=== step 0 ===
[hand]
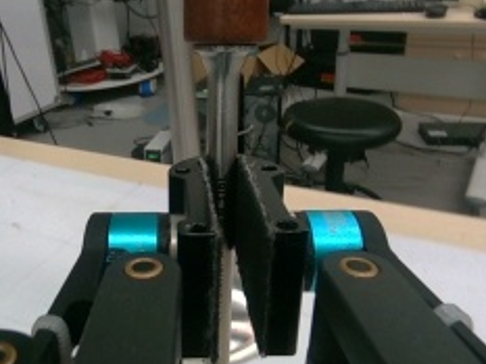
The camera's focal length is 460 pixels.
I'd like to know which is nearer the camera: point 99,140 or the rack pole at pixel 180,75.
The rack pole at pixel 180,75
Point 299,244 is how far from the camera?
80 mm
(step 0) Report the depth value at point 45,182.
538 mm
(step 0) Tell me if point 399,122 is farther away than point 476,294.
Yes
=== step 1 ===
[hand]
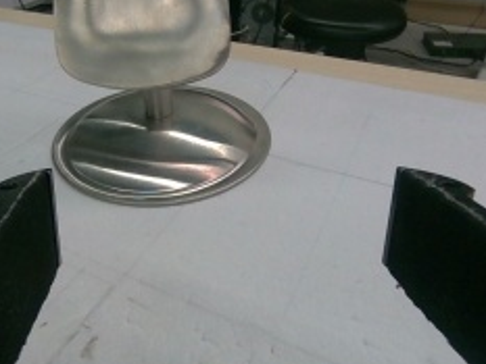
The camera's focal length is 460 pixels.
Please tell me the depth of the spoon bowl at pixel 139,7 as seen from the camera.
203 mm
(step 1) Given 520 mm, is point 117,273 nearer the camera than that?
Yes
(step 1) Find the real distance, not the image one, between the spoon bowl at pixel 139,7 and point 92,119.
130 mm
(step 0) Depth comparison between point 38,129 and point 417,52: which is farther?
Point 38,129
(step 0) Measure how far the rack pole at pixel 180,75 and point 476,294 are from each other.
277 mm
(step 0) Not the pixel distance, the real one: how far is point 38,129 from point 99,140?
486 mm
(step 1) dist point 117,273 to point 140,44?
110 mm
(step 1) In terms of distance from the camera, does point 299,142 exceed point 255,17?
No
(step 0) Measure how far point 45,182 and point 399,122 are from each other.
989 mm
